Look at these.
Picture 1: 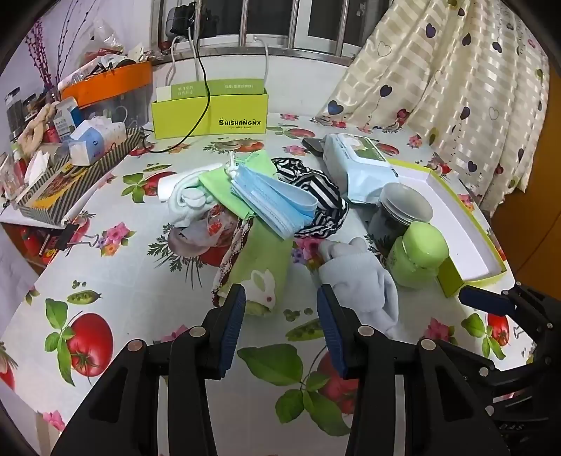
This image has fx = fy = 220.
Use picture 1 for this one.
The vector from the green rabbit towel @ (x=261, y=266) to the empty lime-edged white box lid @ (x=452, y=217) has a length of 37.8cm.
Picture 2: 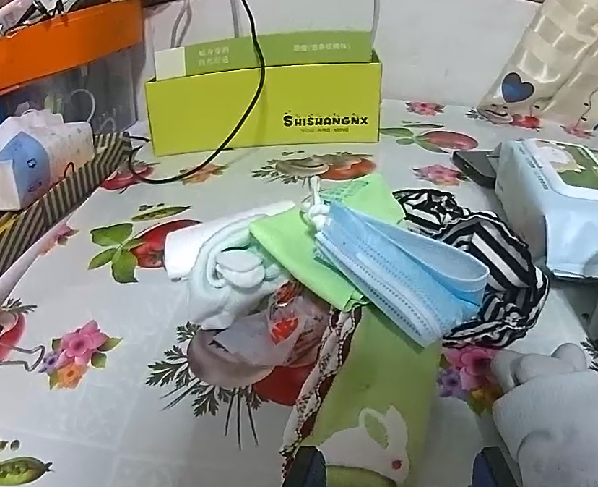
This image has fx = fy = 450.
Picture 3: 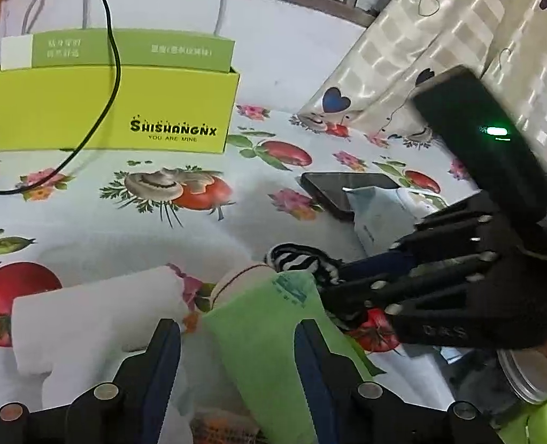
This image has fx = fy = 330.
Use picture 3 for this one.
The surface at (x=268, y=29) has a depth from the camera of 45.3cm.
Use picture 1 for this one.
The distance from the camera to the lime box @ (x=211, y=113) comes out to 40.4cm.
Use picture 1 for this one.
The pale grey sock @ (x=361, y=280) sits 15.9cm from the camera.
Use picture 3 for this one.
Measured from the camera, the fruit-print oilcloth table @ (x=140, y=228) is 23.7cm away.
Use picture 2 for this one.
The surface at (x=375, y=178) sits 28.7cm from the camera.
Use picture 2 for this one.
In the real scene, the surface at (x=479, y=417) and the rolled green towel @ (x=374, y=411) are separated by 6.8cm, point to point.
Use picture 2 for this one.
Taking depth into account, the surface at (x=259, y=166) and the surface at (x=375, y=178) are 19.9cm apart.
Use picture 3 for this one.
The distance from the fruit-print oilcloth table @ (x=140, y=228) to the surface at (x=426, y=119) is 20.9cm.
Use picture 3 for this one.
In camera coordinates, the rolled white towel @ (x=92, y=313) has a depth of 14.5cm.
